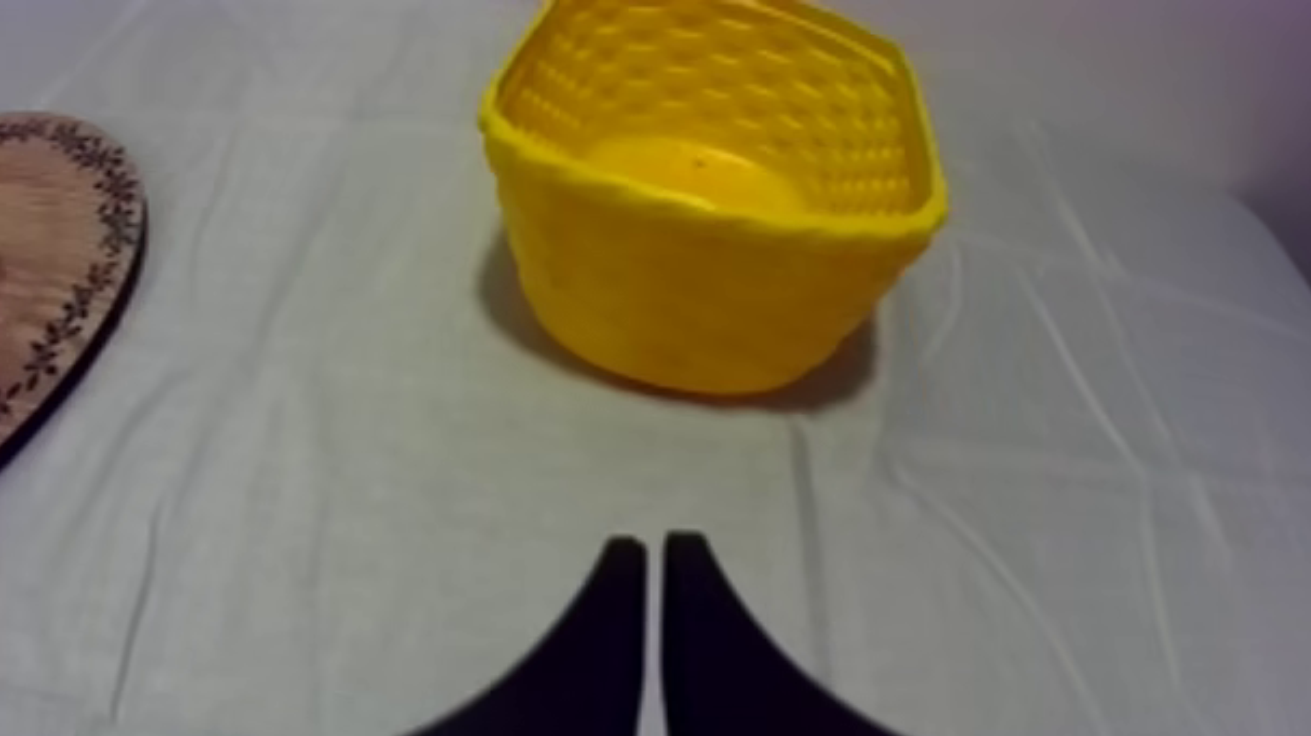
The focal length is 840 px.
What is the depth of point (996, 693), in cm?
29.0
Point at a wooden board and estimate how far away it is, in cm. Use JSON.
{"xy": [35, 260], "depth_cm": 31.2}
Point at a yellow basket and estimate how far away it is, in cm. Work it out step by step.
Position in the image: (692, 301)
Edges: (499, 198), (947, 198)
Span in pixels = 947 − 499 = 448 px
Physical span ≈ 16.5 cm
Distance from the camera = focal length × physical span / span in pixels = 840 × 16.5 / 448 = 30.9 cm
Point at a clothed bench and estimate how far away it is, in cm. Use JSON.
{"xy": [1063, 497], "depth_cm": 36.3}
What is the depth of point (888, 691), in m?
0.282
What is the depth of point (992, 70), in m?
0.615
